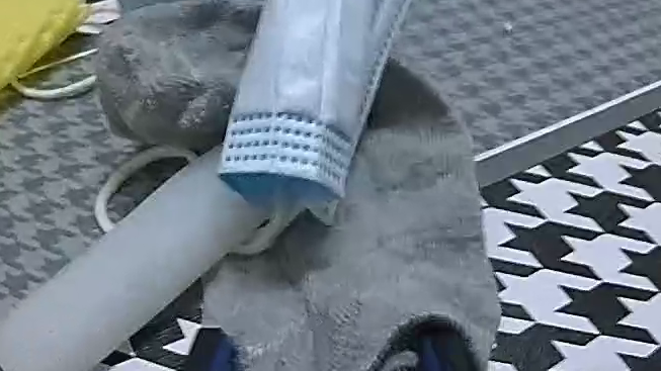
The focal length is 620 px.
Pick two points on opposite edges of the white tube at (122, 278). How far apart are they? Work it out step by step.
Physical size ≈ 2.2 cm
Edge pixels: (93, 242), (154, 318)
Size in pixels = √((154 − 93)² + (318 − 242)²) = 97 px
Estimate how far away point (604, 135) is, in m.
0.186
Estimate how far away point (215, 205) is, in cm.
13.8
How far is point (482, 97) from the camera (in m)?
0.194
